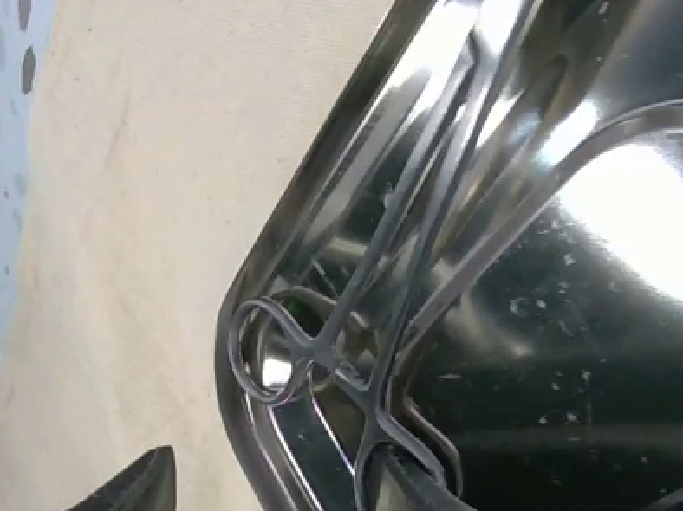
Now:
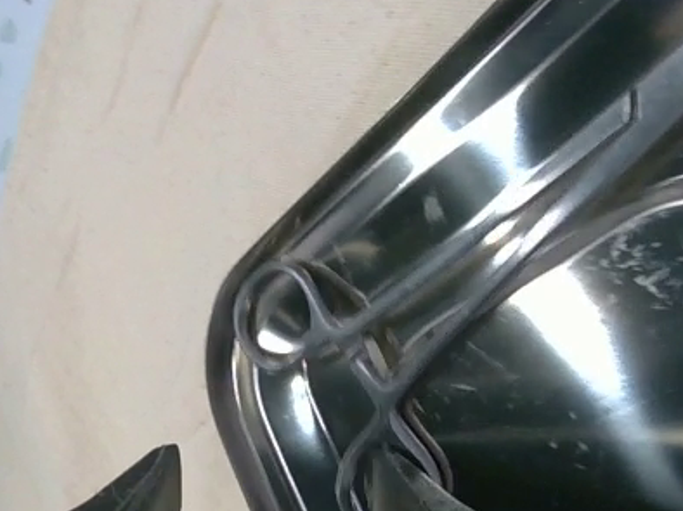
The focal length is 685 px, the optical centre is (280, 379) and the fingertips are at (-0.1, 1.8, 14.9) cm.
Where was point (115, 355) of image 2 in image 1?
[168, 240]
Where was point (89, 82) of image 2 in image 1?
out of view
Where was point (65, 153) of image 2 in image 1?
[112, 6]
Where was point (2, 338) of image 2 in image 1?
[53, 231]
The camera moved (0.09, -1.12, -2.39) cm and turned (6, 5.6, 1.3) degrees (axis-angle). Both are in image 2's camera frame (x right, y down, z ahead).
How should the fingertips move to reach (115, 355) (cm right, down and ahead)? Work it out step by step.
In image 1: (168, 240)
Lens distortion: small
Without the rotation = (168, 240) rotated by (-6, -5.6, -1.3) degrees = (98, 315)
Parallax in y = 315 - 355 = -40 px
Pixels from centre = 315 - 379 = -64 px
Depth = (focal length * move down - pixels from centre * move ahead) / parallax = (685 * (-1.12) - (-64) * (-2.39)) / (-40) = (-767.2 - 152.96) / (-40) = -920.16 / (-40) = 23.0 cm
Right of the camera = (x - centre x) * depth / focal length = (115 - 280) * 23.0 / 685 = -5.5 cm
Down from the camera = (y - centre y) * depth / focal length = (355 - 379) * 23.0 / 685 = -0.8 cm
From the fingertips = (right, down, depth) - fingertips = (-5.5, -0.8, 23.0) - (-0.1, 1.8, 14.9) = (-5.4, -2.6, 8.1) cm
Is that point where the fingertips would close? no
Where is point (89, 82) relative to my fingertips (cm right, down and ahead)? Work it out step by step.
In image 1: out of view, so can't triangulate
Depth by eye: about 21.3 cm
Right of the camera: about -6.0 cm
Down from the camera: about -9.4 cm
From the fingertips = (right, down, depth) - fingertips = (-6.0, -9.4, 21.3) - (-0.1, 1.8, 14.9) = (-5.9, -11.2, 6.4) cm
Is that point where the fingertips would close? no
